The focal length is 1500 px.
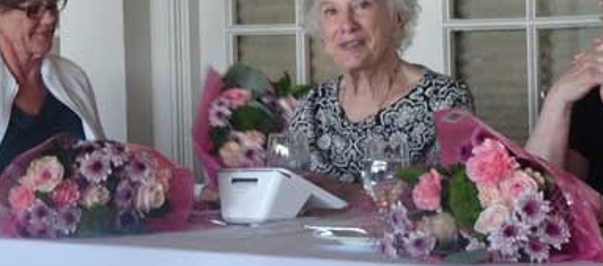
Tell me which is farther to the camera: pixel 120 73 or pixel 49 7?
pixel 120 73

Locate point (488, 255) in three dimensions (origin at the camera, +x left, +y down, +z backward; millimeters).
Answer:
(-237, 156, -1897)

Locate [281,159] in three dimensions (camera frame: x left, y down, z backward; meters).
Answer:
(0.04, 0.05, -2.61)

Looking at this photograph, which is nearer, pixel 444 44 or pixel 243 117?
pixel 243 117

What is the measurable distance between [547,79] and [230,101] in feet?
4.55

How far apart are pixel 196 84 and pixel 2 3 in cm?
88

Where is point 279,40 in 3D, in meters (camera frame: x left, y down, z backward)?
(0.06, -0.27, -4.36)

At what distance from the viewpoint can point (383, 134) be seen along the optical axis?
3126 millimetres

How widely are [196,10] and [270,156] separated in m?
1.85

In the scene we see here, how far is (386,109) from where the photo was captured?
3154mm

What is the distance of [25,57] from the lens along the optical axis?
3690mm

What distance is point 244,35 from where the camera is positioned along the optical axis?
4400 mm

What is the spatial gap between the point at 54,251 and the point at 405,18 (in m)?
1.21

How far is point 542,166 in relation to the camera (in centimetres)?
190

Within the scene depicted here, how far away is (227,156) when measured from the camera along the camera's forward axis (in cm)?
272

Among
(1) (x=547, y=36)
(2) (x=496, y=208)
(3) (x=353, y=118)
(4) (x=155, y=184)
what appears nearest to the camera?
(2) (x=496, y=208)

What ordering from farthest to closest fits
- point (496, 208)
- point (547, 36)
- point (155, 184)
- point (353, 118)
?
point (547, 36) > point (353, 118) > point (155, 184) > point (496, 208)

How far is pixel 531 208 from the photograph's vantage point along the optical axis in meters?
1.87

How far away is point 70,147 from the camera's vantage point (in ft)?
7.94

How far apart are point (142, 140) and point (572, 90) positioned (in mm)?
2223

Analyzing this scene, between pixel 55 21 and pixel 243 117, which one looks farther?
pixel 55 21

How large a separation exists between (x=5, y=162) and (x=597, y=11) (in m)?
1.52

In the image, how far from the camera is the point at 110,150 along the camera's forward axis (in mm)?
2390
